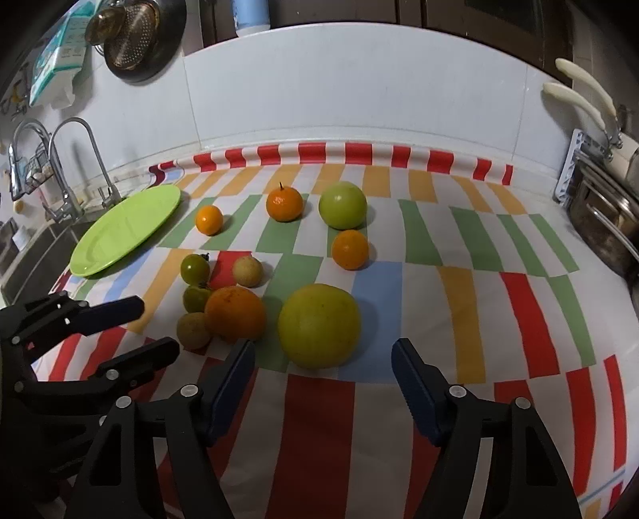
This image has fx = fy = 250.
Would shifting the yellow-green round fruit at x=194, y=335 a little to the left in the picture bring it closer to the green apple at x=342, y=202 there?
no

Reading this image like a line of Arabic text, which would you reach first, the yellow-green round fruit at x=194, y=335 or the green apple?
the green apple

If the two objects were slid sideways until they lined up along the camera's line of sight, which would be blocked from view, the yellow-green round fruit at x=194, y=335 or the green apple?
the green apple

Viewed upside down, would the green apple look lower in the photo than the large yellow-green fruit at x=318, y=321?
yes

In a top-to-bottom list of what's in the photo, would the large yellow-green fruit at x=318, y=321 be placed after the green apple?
yes

